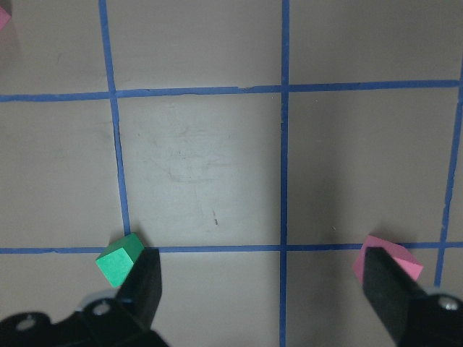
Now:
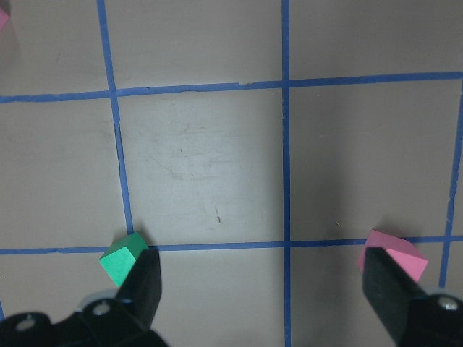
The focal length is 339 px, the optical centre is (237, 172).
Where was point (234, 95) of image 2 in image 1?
[234, 98]
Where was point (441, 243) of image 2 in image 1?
[436, 250]
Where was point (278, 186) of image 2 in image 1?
[276, 189]
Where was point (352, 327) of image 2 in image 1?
[347, 332]
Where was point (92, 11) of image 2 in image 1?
[94, 13]
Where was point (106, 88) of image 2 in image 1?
[106, 89]
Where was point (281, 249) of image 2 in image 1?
[278, 252]
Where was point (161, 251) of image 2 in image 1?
[160, 253]
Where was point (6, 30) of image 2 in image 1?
[8, 29]
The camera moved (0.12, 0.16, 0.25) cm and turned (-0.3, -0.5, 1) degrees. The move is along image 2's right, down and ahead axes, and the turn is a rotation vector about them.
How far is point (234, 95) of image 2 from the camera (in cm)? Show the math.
Match in image 1: (234, 98)
Lens distortion: small
With the camera's turn undone = (234, 98) rotated by (0.3, 0.5, -1) degrees = (236, 96)
Shift in x = 236 - 234 = 2 px, too small to triangulate
Depth: about 46.6 cm
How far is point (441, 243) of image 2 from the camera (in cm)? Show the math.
Match in image 1: (436, 250)
Lens distortion: small
With the camera's turn undone = (436, 250) rotated by (0.3, 0.5, -1) degrees = (441, 245)
Shift in y = 245 - 243 = 2 px, too small to triangulate
Depth: about 51.0 cm
